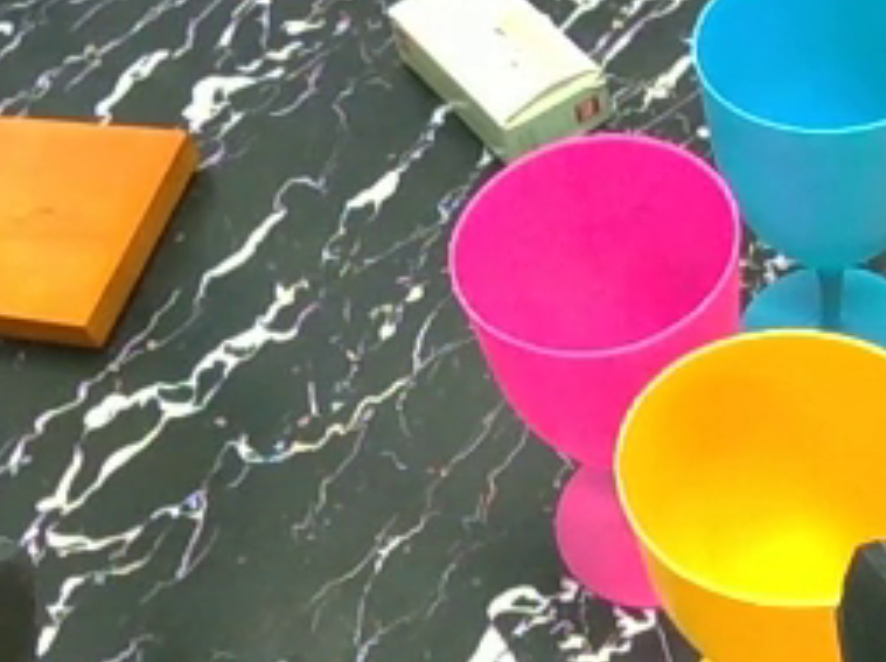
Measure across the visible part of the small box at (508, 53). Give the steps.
True size ≈ 5.8 cm
Endpoints: (455, 107), (545, 18)
Apparent size = √((545 − 455)² + (107 − 18)²) = 127 px
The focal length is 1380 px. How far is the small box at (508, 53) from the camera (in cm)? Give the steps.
Depth = focal length × true size ÷ apparent size = 1380 × 5.8 ÷ 127 = 63.0 cm
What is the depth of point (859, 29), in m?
0.45
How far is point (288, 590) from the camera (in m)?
0.54
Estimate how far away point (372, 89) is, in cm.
69.2
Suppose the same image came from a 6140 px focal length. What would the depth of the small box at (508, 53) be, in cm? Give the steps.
Depth = focal length × true size ÷ apparent size = 6140 × 5.8 ÷ 127 = 280.4 cm
